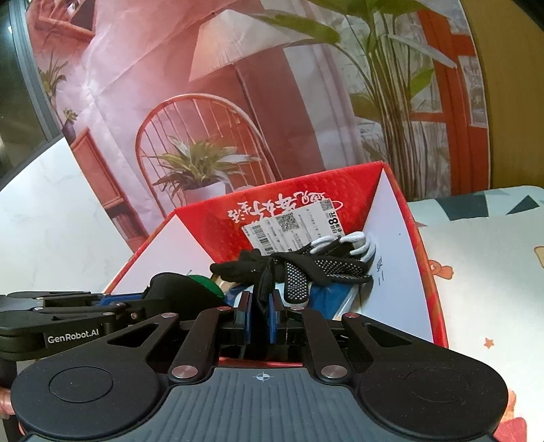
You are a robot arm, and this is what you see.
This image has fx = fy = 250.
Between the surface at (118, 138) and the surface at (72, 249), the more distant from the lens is the surface at (72, 249).
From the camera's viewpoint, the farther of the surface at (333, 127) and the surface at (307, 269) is the surface at (333, 127).
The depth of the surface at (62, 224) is 92cm.
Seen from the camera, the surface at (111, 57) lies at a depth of 47cm.
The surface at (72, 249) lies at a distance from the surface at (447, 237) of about 135cm.
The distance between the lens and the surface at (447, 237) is 28cm.
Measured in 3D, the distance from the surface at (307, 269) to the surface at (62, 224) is 119cm.
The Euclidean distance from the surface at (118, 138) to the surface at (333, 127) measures 61cm.
